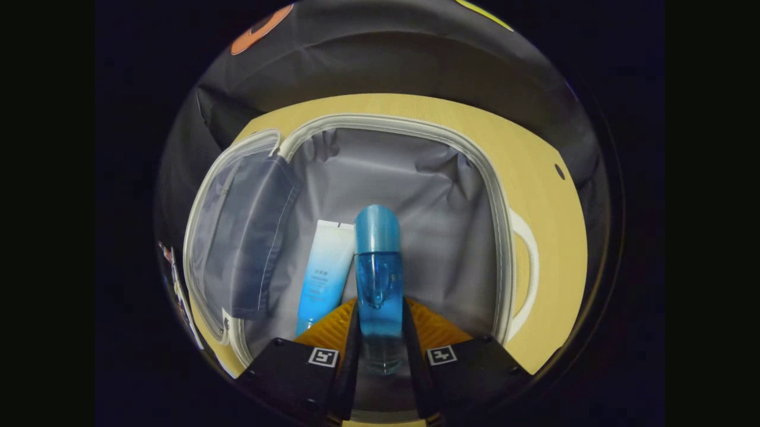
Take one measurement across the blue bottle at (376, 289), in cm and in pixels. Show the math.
Real size ≈ 3.0 cm
Edge pixels: (357, 291), (402, 288)
Size in pixels = √((402 - 357)² + (291 - 288)²) = 45 px
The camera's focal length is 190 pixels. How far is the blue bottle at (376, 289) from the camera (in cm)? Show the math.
Distance from the camera = focal length · real size / size in pixels = 190 · 3.0 / 45 = 12.7 cm
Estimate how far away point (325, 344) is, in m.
0.086
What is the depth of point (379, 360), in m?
0.116
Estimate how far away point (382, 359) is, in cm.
11.6
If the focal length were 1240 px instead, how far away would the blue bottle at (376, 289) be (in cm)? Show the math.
Distance from the camera = focal length · real size / size in pixels = 1240 · 3.0 / 45 = 82.7 cm
